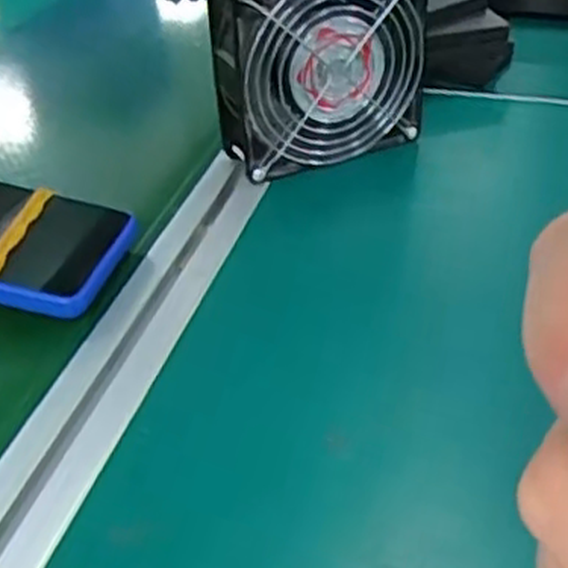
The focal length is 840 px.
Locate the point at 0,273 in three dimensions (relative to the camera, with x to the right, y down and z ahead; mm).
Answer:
(-130, -5, 406)

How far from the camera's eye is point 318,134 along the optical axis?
0.49m

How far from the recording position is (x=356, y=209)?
1.641ft

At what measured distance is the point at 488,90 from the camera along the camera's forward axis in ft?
1.90

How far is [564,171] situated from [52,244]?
318 mm

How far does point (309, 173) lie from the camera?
49.9 cm

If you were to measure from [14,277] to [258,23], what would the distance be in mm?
176

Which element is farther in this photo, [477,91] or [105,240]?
[477,91]

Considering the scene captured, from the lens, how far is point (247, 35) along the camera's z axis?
44.4cm

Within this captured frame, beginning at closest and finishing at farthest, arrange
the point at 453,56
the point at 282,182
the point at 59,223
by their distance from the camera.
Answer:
the point at 59,223 → the point at 282,182 → the point at 453,56

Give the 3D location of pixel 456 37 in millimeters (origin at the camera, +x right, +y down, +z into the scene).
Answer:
(119, -170, 573)

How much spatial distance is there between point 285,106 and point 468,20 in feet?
0.59

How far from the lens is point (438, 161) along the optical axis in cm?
53.2

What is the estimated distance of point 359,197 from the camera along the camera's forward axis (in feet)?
1.65

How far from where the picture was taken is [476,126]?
1.789ft

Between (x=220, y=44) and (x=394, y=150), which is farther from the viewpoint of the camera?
(x=394, y=150)

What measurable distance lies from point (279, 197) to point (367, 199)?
2.12 inches

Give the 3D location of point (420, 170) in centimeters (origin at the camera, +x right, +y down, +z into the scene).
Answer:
(8.6, -7.2, 52.7)

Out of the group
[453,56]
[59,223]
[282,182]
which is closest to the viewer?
[59,223]

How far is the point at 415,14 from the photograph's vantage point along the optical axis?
47.5 centimetres

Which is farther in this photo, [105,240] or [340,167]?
[340,167]

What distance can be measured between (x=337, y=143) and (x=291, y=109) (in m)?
0.03

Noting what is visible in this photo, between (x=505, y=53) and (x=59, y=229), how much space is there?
1.089ft
